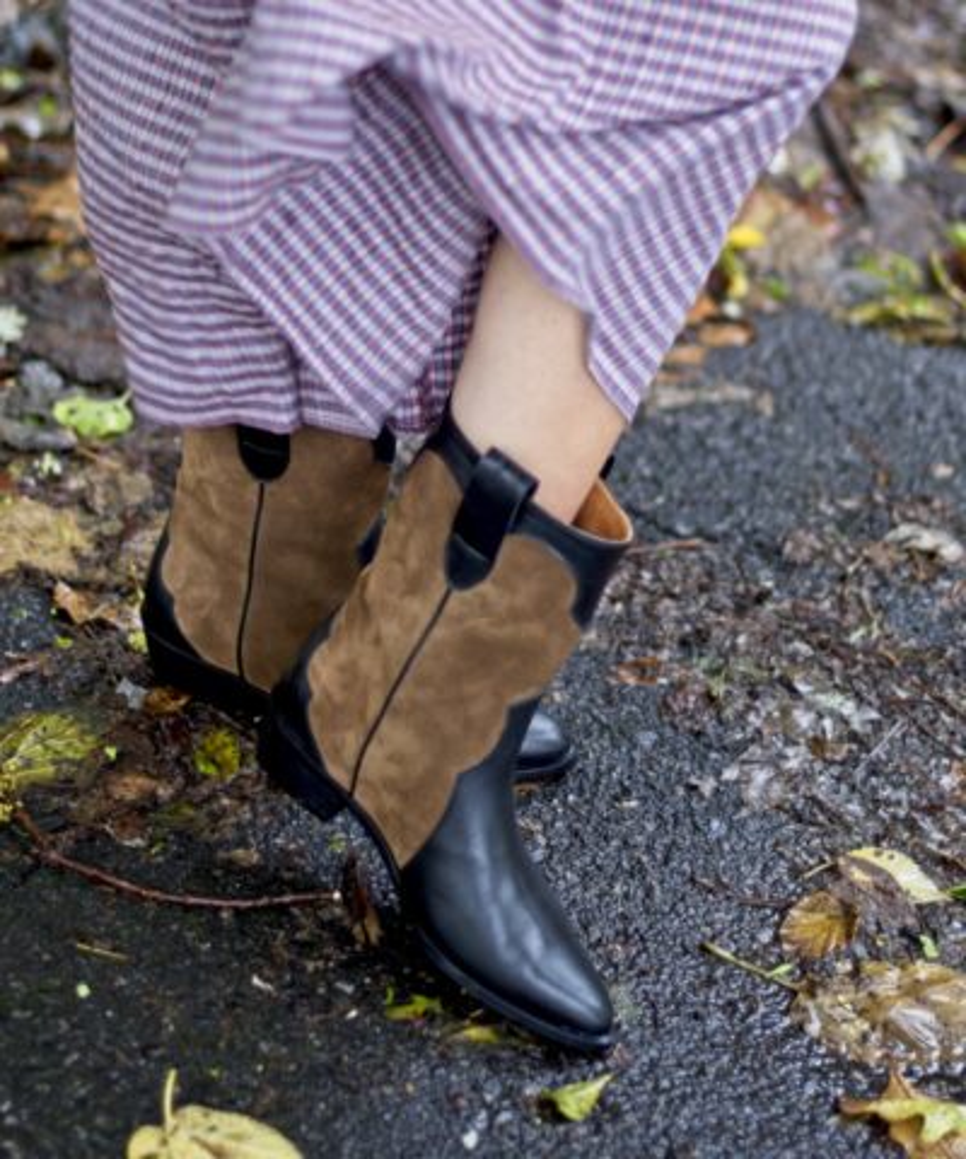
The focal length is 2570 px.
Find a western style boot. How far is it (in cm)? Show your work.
Position in the image: (460, 720)
Endpoints: (445, 426), (479, 1000)
Size in pixels = √((479 − 445)² + (1000 − 426)²) = 575 px
Actual size ≈ 32.4 cm
Distance from the camera = focal length × actual size ÷ size in pixels = 2570 × 32.4 ÷ 575 = 144.8 cm
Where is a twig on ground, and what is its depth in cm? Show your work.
Position in the image: (150, 892)
Endpoints: (10, 819), (336, 899)
Size in pixels = √((336 − 10)² + (899 − 819)²) = 336 px
Actual size ≈ 20.0 cm
Distance from the camera = focal length × actual size ÷ size in pixels = 2570 × 20.0 ÷ 336 = 153.0 cm
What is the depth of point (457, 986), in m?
1.48
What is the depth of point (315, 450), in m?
1.52
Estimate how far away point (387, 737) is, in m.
1.47
